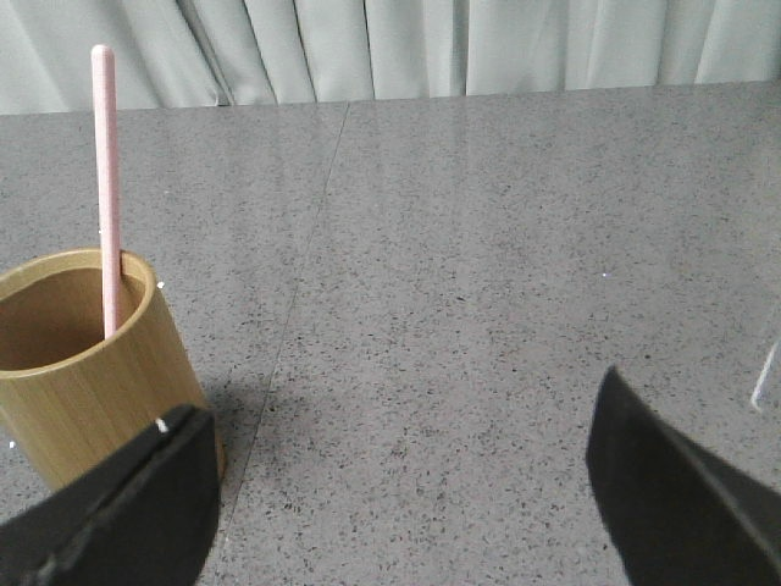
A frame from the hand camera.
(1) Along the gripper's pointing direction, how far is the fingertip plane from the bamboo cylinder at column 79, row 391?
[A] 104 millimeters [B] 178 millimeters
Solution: [A]
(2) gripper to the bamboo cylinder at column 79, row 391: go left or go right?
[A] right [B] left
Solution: [B]
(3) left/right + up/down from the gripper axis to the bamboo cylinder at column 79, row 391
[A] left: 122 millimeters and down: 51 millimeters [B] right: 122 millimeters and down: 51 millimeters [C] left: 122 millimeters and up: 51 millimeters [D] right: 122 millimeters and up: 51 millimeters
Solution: [A]
